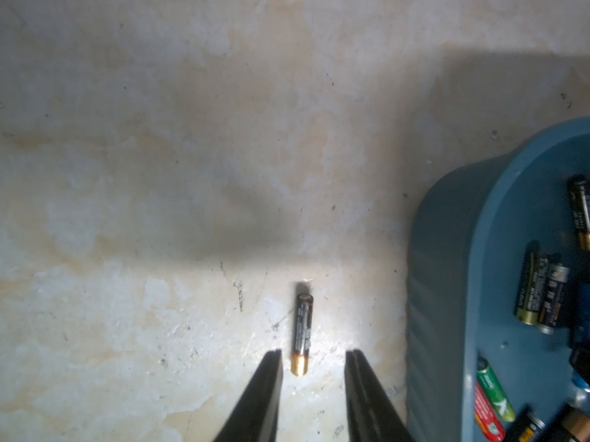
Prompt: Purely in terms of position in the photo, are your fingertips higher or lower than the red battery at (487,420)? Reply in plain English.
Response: The fingertips are higher in the photo.

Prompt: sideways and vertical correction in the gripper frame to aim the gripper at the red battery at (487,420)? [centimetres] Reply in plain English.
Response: The in-plane displacement from the gripper axis to the red battery at (487,420) amounts to 10.2 cm right and 8.0 cm down.

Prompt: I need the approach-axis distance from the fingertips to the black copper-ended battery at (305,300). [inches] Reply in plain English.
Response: The fingertips would draw even with the black copper-ended battery at (305,300) after a forward move of 1.7 in.

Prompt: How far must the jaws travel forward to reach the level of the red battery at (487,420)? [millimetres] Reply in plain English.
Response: Depth-wise, along the approach, the red battery at (487,420) lies in front of the fingers by 21 mm.

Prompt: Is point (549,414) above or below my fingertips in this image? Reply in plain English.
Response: Point (549,414) appears below the fingertips in the image.

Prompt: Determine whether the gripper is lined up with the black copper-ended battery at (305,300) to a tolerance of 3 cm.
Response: Yes

